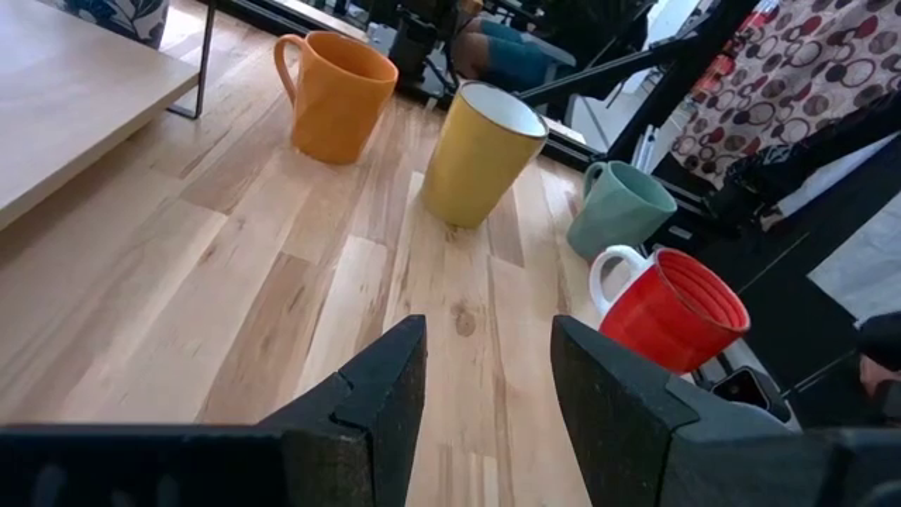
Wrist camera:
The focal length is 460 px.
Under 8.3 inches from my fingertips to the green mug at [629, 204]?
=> No
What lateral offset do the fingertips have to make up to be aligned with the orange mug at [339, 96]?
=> Close to 11.1 centimetres left.
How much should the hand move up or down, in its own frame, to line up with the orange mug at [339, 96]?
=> It's 5.2 centimetres up.
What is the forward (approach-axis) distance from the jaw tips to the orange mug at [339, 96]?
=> Roughly 32.9 centimetres ahead of the tips.
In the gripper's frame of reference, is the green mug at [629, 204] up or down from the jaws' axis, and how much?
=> It's 5.5 centimetres down in the gripper's frame.
